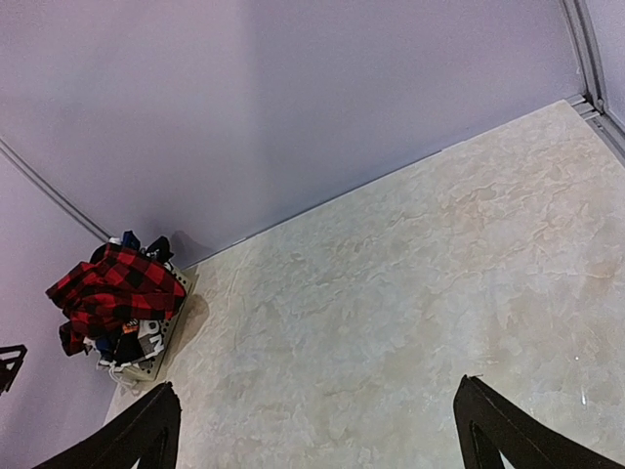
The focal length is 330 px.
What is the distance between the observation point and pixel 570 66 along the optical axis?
0.362 meters

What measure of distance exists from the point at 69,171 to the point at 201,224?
1.327 feet

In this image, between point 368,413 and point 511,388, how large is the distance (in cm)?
14.8

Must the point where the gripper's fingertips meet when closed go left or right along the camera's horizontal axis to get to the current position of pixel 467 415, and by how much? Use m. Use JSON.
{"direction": "right", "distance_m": 0.046}

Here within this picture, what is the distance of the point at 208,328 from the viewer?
61.2 centimetres

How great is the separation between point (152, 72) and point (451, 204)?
53.3 cm

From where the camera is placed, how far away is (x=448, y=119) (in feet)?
1.583

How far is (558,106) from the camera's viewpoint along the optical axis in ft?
1.270

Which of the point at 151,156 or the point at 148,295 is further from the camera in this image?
the point at 151,156

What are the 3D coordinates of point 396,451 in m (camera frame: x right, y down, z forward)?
(0.079, 0.208, 0.264)

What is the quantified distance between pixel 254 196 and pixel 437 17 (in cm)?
47.9

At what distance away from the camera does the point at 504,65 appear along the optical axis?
396 mm

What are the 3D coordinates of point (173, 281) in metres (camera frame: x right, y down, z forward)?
(-0.290, 0.100, 0.640)

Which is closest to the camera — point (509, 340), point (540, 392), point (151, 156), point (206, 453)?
point (540, 392)

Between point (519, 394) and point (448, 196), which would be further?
point (448, 196)

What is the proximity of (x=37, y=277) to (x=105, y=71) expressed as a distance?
1.905 feet

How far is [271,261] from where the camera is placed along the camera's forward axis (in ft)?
2.030

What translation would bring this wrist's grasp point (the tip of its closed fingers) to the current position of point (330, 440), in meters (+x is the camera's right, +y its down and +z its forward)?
(0.017, 0.172, 0.222)

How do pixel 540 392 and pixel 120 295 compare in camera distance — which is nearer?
pixel 540 392

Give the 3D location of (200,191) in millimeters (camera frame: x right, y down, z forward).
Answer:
(-246, -90, 692)

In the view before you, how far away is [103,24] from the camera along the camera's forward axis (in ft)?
1.382

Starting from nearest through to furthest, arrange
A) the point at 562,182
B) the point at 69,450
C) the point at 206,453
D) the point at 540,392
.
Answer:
the point at 69,450 < the point at 540,392 < the point at 562,182 < the point at 206,453

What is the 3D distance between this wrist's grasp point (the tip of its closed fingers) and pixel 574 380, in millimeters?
254

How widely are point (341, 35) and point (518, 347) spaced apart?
0.445 meters

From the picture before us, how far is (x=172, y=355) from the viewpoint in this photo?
2.080 feet

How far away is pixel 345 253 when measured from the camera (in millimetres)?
502

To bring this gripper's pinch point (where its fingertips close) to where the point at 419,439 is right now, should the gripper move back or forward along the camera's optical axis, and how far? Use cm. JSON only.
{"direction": "forward", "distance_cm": 16.8}
